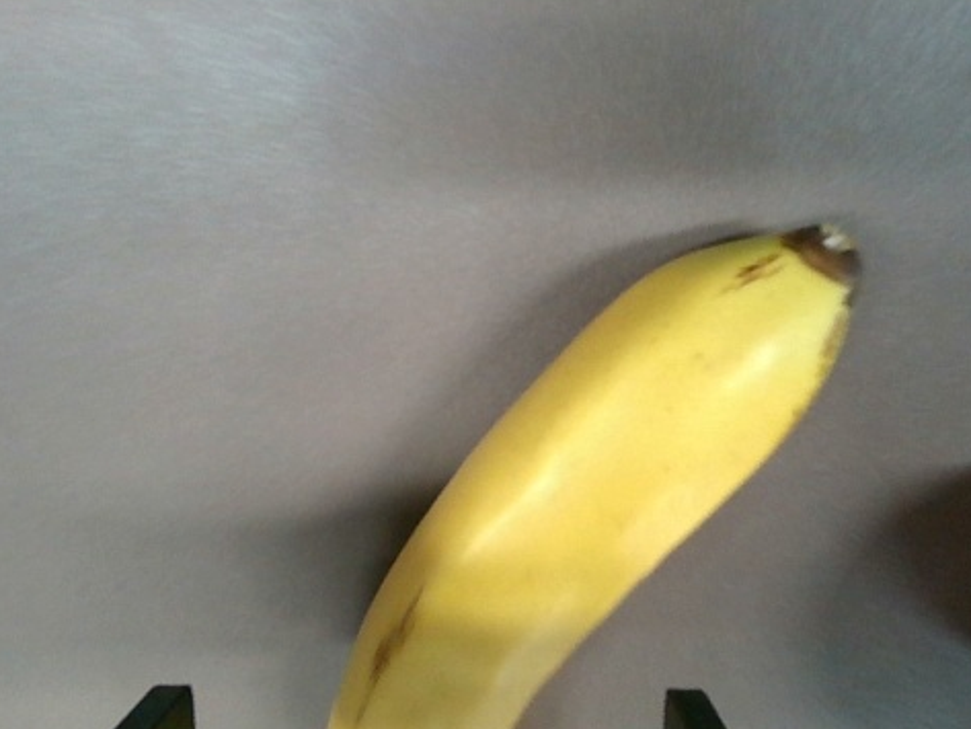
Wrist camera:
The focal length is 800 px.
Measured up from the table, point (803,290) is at 29 mm.
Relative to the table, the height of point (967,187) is 0 mm.
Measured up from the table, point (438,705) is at 39 mm.
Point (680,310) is 28 mm above the table.
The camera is 153 mm above the table.
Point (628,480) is 36 mm above the table.
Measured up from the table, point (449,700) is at 38 mm.
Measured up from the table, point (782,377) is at 33 mm.
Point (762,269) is 26 mm above the table.
